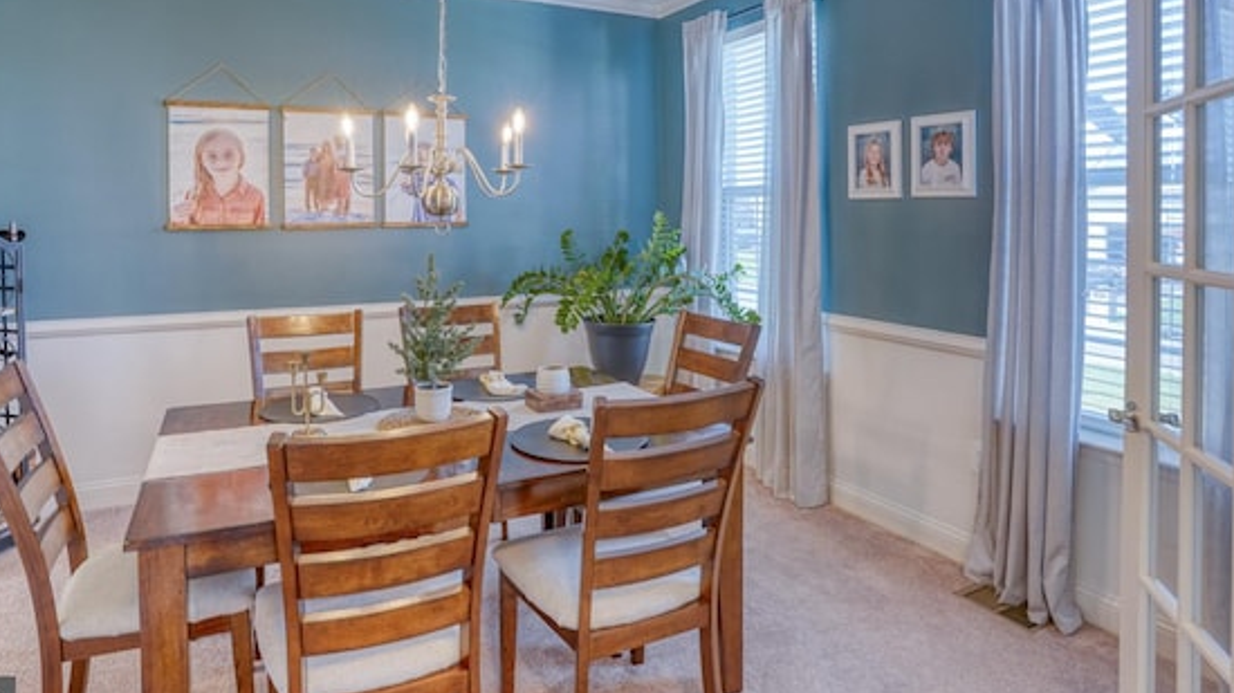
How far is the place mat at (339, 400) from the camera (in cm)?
241.6
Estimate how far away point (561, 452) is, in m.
2.023
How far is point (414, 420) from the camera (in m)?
2.229
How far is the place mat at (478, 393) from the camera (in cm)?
267.7
